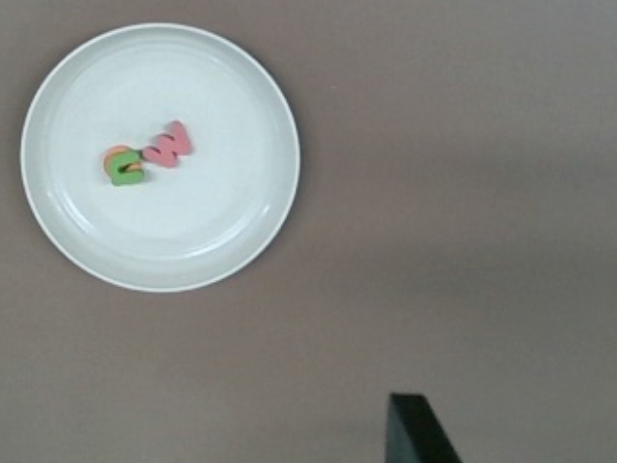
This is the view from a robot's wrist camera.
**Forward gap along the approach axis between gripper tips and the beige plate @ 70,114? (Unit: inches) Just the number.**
15.0

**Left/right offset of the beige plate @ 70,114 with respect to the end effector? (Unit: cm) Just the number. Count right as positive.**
-9.6

